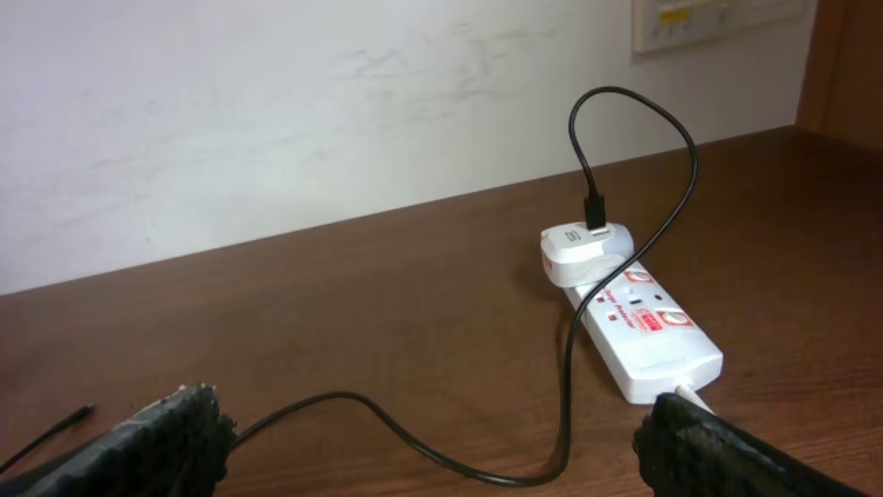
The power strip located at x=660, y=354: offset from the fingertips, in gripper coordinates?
14.1cm to the right, then 10.9cm down, then 16.0cm forward
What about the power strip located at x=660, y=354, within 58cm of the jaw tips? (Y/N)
Y
